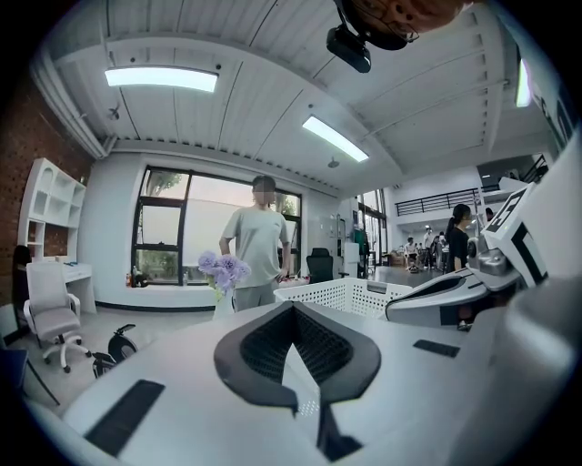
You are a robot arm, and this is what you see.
Q: Which has the larger distance to the camera, the spot at [345, 169] or the basket at [338, 294]? Answer in a sentence.
A: The spot at [345, 169] is the more distant one.
Q: Which has the larger distance to the camera, the spot at [178, 278] or the spot at [378, 184]? Answer in a sentence.
A: The spot at [378, 184] is the more distant one.
Q: Which has the larger distance to the camera, the spot at [405, 177] or the spot at [205, 157]? Answer in a sentence.
A: The spot at [405, 177] is the more distant one.
